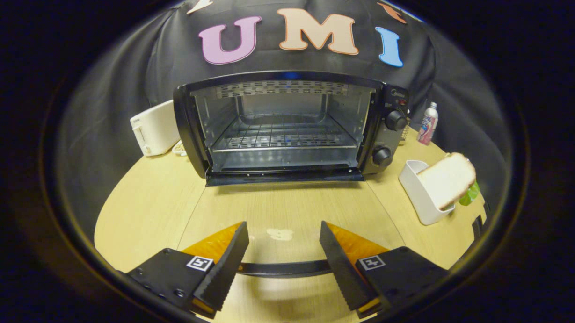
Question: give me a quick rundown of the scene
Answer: A wood-topped table holds a black toaster oven with its door open, and a bread slice sits in a light-colored container to the right. A white box-like item is on the left and a small bottle is at the back right. Dark cloth with colorful letters hangs behind, and two gripper fingers reach in from the bottom.

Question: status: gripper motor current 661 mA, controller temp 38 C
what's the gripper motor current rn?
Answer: 661 mA

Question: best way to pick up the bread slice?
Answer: Gentle pinch, avoid squashing it

Question: Is the distance from the camera to the spot at (203, 112) greater than the distance to the spot at (280, 191)? Write 1 for yes and 0 for no.
Answer: 0

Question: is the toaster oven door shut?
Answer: No, it's open

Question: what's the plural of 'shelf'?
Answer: Shelves

